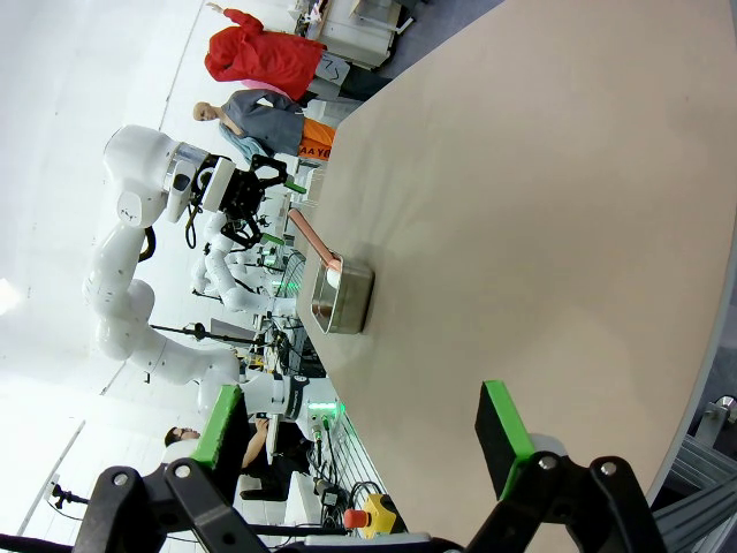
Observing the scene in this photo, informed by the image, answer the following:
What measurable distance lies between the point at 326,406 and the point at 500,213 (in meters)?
0.887

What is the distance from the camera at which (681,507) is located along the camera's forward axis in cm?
40.2

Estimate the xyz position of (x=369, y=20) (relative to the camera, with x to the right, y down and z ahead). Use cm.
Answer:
(-0.7, -240.0, 326.5)

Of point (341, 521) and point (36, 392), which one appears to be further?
point (36, 392)

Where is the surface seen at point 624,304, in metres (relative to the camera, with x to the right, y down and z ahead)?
(0.154, 0.012, 0.220)

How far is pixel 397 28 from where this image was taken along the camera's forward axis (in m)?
3.335

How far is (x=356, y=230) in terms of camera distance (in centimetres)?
79.7

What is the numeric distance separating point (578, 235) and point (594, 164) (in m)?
0.053

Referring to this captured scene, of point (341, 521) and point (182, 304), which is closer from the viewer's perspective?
point (341, 521)

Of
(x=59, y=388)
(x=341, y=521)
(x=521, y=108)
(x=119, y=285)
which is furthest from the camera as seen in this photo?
(x=59, y=388)

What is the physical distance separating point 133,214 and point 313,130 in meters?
2.763

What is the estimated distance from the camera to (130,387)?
14.052 ft

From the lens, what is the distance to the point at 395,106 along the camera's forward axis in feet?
2.324

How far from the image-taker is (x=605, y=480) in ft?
0.304

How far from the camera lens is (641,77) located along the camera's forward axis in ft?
0.710

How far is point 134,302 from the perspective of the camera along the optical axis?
0.756m

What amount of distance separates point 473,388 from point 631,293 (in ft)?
0.574

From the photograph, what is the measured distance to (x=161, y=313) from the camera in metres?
4.126

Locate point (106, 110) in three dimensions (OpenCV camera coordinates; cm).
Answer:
(-280.1, -186.2, 355.1)

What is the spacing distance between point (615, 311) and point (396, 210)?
0.421m

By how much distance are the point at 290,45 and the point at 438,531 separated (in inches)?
118.10

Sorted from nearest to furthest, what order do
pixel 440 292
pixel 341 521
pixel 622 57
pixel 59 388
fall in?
pixel 622 57
pixel 440 292
pixel 341 521
pixel 59 388

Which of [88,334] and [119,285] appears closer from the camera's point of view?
[119,285]
